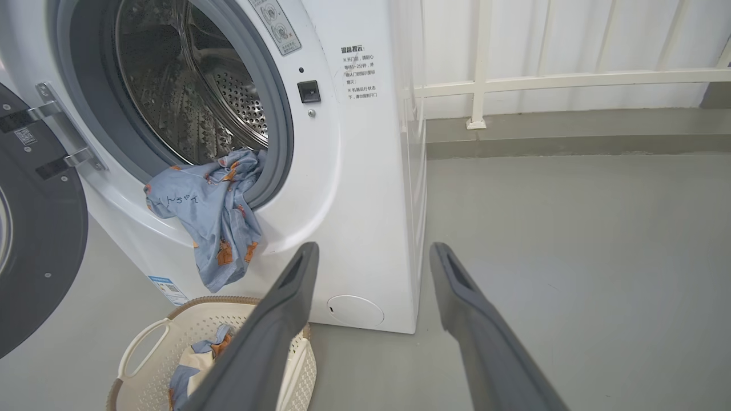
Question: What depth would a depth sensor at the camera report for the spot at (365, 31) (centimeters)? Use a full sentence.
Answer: The distance from the camera to the spot at (365, 31) is 22.8 cm.

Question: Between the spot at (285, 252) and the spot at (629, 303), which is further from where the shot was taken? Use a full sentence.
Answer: Comparing the spot at (629, 303) with the spot at (285, 252), the object at greater depth is the spot at (629, 303).

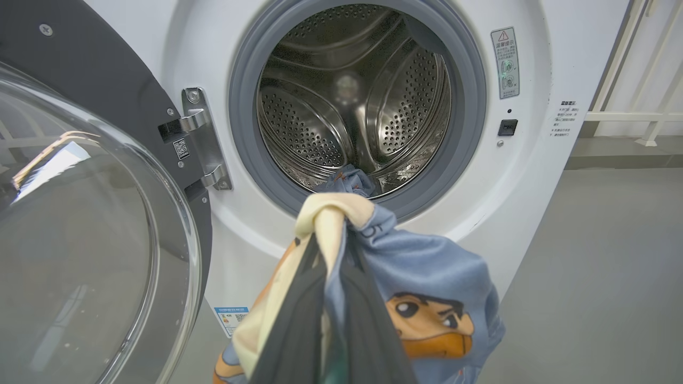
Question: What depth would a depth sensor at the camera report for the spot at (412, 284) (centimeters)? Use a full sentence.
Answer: The distance from the camera to the spot at (412, 284) is 9.1 cm.

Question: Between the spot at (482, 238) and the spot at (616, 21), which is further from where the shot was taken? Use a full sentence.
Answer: Comparing the spot at (616, 21) with the spot at (482, 238), the object at greater depth is the spot at (482, 238).

